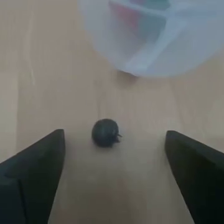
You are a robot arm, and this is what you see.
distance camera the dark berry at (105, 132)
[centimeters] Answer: Close to 11 centimeters.
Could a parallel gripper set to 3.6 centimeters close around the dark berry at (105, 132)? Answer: yes
